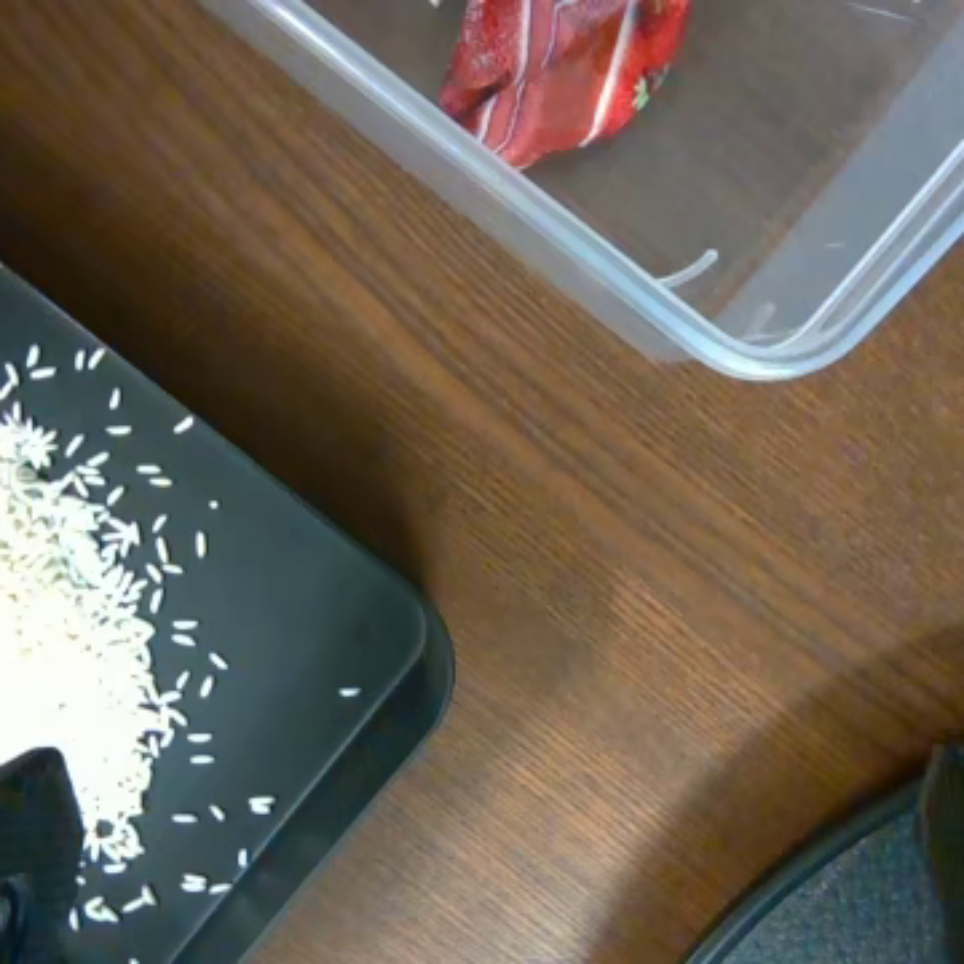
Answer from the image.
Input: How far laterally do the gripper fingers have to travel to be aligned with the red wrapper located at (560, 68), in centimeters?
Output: 1.4 cm right.
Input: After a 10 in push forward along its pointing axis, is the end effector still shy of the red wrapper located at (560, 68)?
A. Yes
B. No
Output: B.
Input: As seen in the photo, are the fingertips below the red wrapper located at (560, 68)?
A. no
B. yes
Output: B.
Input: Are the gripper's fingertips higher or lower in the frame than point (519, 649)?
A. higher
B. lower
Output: B.
